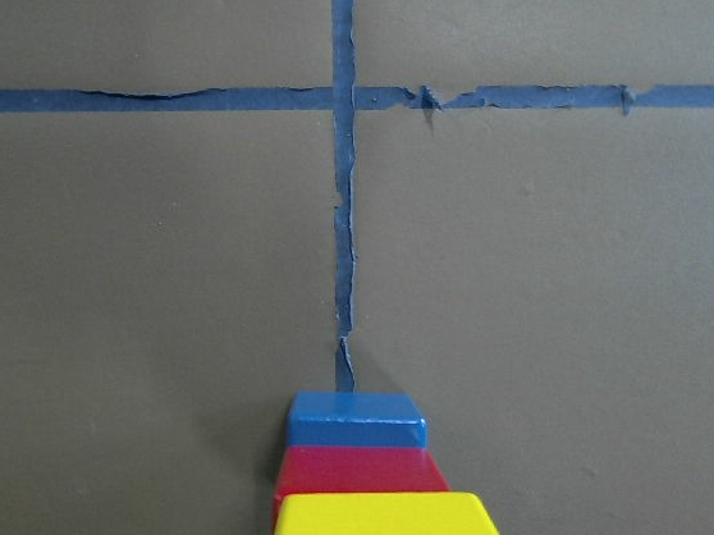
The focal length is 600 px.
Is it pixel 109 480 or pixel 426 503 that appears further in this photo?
pixel 109 480

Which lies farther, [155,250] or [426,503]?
[155,250]

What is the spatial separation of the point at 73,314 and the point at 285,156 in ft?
0.381

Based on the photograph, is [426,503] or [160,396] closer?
[426,503]

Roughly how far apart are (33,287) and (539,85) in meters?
0.241

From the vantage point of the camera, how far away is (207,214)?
0.262 meters

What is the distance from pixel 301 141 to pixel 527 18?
116 mm

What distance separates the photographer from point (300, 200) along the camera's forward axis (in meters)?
0.264

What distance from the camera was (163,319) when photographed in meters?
0.260

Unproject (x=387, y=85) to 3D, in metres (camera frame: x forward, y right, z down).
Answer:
(0.267, 0.013, -0.081)

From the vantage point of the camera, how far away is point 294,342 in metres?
0.262

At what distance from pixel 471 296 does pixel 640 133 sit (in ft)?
0.347

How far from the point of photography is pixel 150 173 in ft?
0.857

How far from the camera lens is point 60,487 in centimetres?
25.5

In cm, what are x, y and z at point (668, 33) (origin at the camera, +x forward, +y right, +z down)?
(27.3, 14.1, -10.6)

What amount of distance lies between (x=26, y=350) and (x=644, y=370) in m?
0.274

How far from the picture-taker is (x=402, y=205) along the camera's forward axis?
0.266 metres

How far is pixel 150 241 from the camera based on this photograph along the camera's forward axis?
0.260 m

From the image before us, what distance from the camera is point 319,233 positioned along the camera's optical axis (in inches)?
10.38

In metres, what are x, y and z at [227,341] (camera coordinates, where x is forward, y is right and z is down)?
(0.260, -0.057, 0.032)
